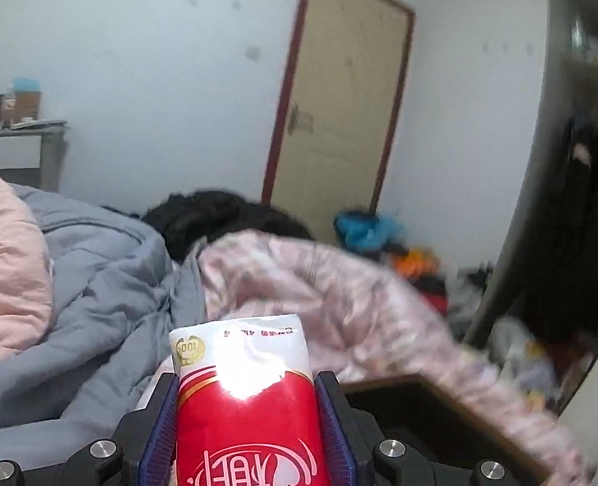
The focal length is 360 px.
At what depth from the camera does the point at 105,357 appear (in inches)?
13.60

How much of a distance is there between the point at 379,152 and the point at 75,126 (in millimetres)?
2017

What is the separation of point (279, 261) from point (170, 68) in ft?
5.478

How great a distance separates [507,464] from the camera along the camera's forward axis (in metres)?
0.254

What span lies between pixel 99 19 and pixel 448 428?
218.5 centimetres

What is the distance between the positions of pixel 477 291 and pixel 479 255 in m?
0.413

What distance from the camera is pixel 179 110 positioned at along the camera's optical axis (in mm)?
1842

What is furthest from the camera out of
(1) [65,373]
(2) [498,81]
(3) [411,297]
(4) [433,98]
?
(4) [433,98]

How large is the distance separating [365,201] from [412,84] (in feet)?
3.209

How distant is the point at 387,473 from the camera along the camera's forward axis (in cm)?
6.6

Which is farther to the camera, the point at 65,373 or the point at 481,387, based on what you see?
the point at 481,387

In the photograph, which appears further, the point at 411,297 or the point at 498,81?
the point at 498,81

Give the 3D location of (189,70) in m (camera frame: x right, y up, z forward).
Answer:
(-0.580, 0.998, 1.775)

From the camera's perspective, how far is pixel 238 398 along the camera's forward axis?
102 millimetres

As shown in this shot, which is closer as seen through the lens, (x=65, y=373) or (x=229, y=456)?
(x=229, y=456)

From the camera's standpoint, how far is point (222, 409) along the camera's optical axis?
9.8 cm

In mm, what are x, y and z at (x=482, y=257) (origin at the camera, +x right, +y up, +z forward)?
(1051, -53, 1828)

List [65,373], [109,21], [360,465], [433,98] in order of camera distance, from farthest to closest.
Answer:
1. [433,98]
2. [109,21]
3. [65,373]
4. [360,465]

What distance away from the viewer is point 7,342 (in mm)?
260

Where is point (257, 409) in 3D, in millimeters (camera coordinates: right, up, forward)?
(-12, -50, 99)

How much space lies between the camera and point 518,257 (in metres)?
1.169

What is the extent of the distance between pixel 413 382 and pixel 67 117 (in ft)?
6.554

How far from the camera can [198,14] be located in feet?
5.475
